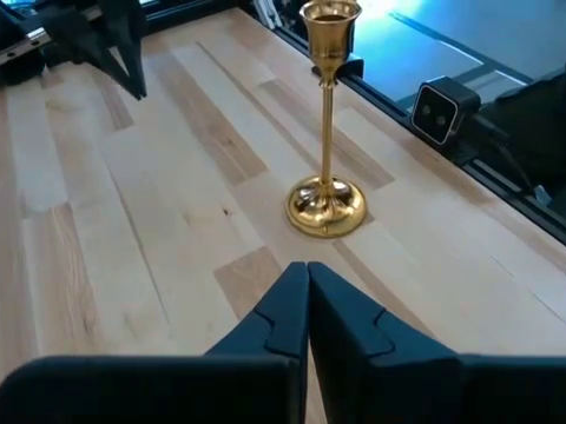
Give the depth of the spot at pixel (x=377, y=132) relative to the camera.
39.2 centimetres
Taking 10 centimetres as the threshold, is the spot at pixel (x=528, y=340) beyond it from the camera? Reply YES or NO.
YES
Report the depth value at the spot at pixel (x=421, y=239).
30.3 centimetres
farther from camera: the spot at pixel (x=320, y=284) than the spot at pixel (x=159, y=279)? Reply YES or NO.
NO
What's the straight distance from the spot at pixel (x=159, y=279) over to the spot at pixel (x=561, y=322)?
28.5 centimetres
Estimate the camera's range to the spot at pixel (x=561, y=322).
25.1 centimetres
